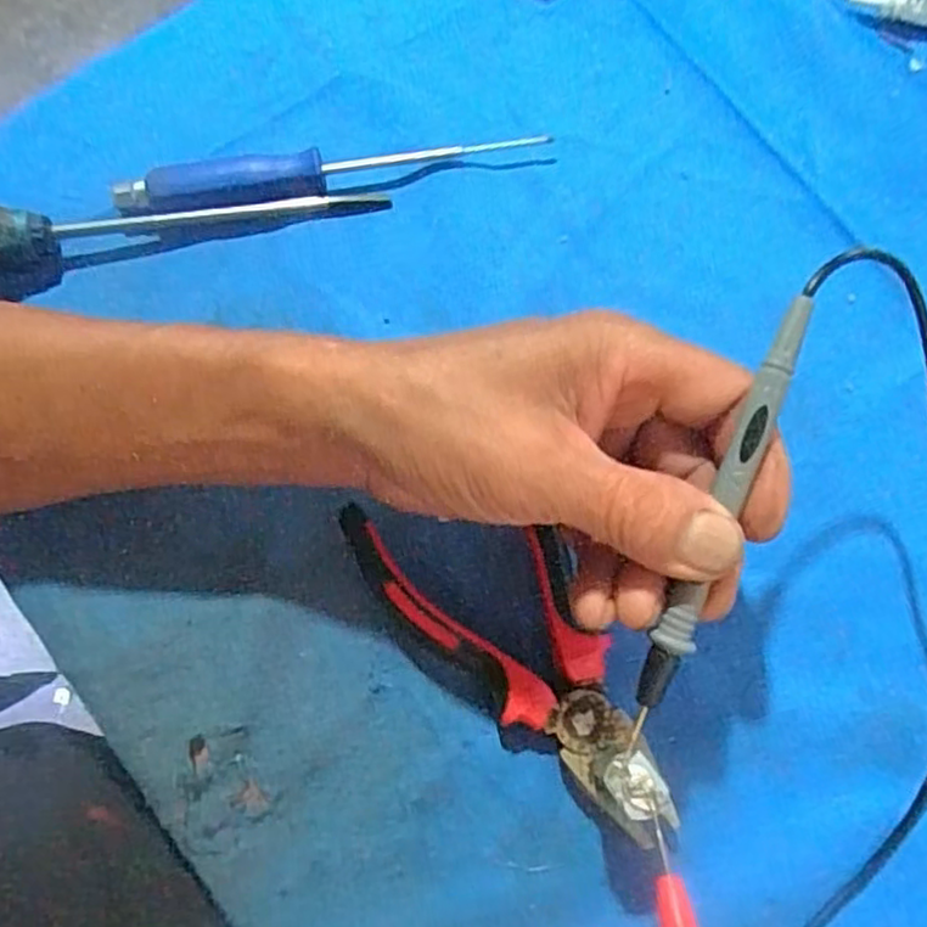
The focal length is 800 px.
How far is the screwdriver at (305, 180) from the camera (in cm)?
35.5
